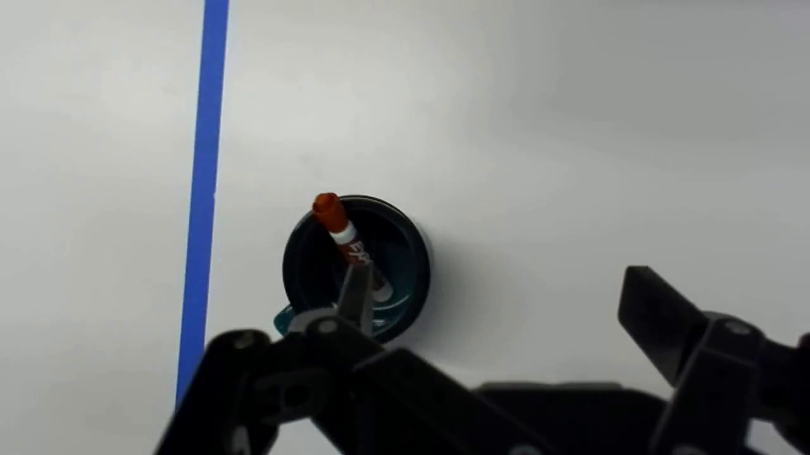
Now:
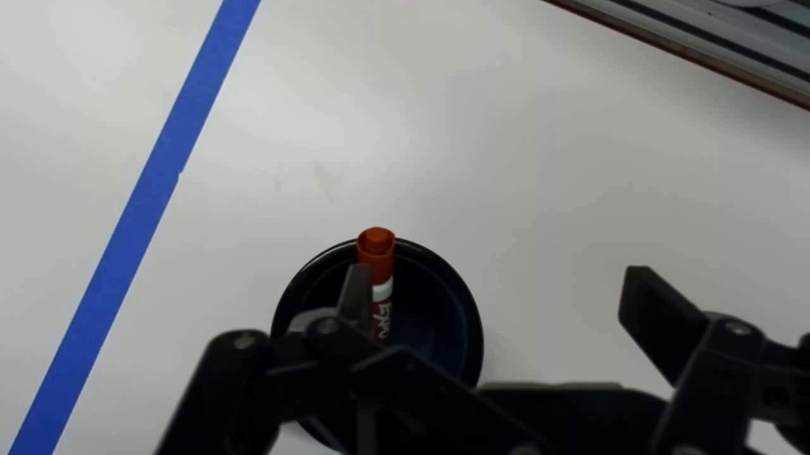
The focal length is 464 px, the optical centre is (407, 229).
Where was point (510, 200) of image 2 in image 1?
[456, 133]
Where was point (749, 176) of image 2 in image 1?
[669, 38]
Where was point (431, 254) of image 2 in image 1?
[372, 200]
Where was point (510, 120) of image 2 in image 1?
[438, 67]
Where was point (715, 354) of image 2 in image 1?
on the gripper
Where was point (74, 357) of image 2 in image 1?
[191, 337]
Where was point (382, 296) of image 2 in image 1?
[347, 239]
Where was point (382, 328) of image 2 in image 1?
[364, 261]
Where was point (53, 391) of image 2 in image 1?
[186, 362]
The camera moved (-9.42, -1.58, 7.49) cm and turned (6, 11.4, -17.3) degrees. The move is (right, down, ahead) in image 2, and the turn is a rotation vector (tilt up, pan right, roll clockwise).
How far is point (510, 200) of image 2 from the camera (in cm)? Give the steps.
In image 1: (456, 133)
Lens distortion: small
Without the rotation = (456, 133) rotated by (-6, -11.4, 17.3) degrees = (383, 187)
Disparity in x = 383 - 510 = -127 px
Pixels from centre = 383 - 407 = -24 px
Depth = (focal length * move right - pixels from centre * move ahead) / disparity = (464 * (-9.42) - (-24) * 7.49) / (-127) = (-4370.88 - (-179.76)) / (-127) = -4191.12 / (-127) = 33.0 cm
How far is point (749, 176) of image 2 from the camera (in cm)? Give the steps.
In image 1: (669, 38)
Lens distortion: small
Without the rotation = (669, 38) rotated by (-6, -11.4, 17.3) degrees = (586, 169)
Disparity in x = 586 - 749 = -163 px
Pixels from centre = 586 - 407 = 179 px
Depth = (focal length * move right - pixels from centre * move ahead) / disparity = (464 * (-9.42) - 179 * 7.49) / (-163) = (-4370.88 - 1340.71) / (-163) = -5711.59 / (-163) = 35.0 cm
